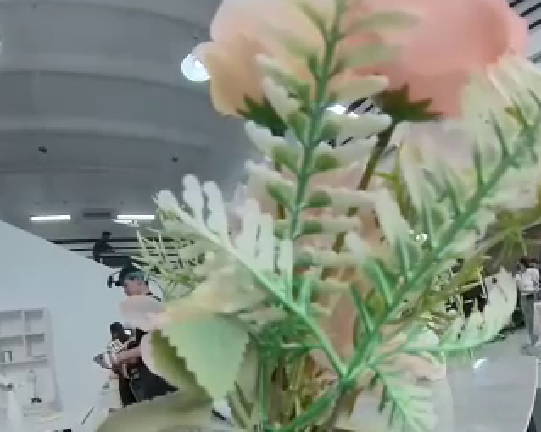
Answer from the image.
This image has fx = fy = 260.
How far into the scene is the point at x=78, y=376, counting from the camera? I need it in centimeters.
About 214.5 cm.
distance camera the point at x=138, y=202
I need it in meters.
About 6.355 m.
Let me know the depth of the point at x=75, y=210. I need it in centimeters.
About 563.2 cm.
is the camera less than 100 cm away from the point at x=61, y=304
No.
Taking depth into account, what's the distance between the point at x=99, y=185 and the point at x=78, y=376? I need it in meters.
About 4.515 m.
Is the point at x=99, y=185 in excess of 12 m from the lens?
No.
